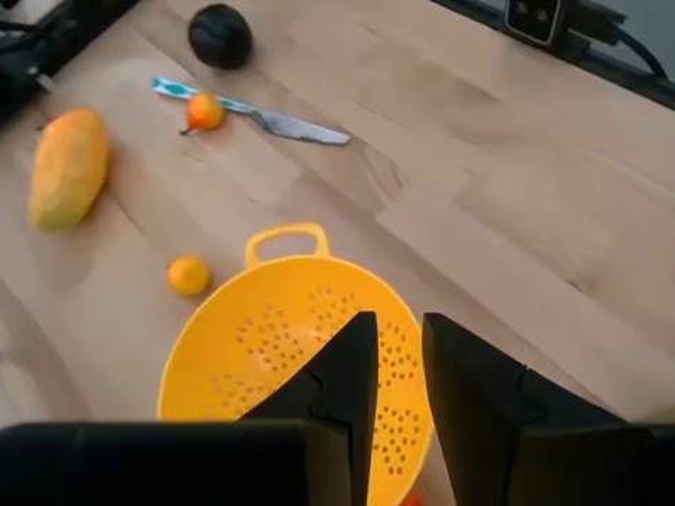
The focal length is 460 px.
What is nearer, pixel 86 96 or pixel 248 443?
pixel 248 443

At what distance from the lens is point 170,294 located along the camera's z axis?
36.4cm

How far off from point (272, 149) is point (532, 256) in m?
0.23

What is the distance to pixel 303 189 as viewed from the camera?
0.37 metres

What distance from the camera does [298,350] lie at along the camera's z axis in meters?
0.30

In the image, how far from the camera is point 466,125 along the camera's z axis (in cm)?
34.8

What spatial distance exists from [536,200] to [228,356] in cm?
22.9

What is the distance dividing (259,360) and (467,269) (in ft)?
0.49

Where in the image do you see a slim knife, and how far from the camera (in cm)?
(259, 118), 41.1 cm

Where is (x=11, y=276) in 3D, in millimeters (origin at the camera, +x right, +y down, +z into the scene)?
(-295, 21, 424)

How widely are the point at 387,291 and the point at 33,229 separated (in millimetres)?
374

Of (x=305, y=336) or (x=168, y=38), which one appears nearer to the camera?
(x=305, y=336)

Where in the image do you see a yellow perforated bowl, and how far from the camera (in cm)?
(269, 332), 29.6 cm

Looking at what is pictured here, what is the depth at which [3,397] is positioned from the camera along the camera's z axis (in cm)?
37.1

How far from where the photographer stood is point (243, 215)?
0.37m

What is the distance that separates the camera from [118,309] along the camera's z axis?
373mm

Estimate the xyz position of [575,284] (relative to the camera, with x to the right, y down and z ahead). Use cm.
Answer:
(15.0, 2.0, 27.7)

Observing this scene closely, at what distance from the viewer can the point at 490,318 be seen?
284mm

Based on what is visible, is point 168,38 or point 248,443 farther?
point 168,38
